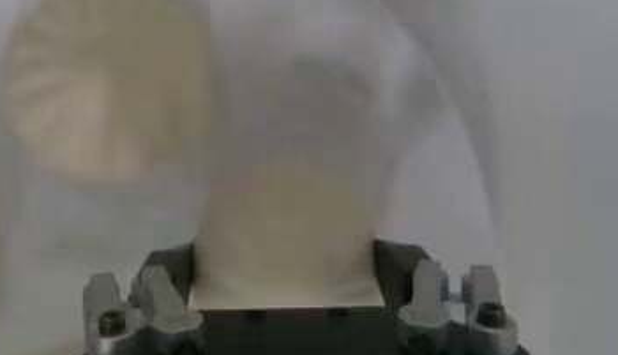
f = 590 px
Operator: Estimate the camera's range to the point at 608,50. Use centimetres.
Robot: I'd say 30.4cm.
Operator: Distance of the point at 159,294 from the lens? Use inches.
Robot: Close to 6.5in.
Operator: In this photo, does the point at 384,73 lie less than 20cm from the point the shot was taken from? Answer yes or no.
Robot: no
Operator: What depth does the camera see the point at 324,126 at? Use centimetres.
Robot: Somewhere near 26.0cm.
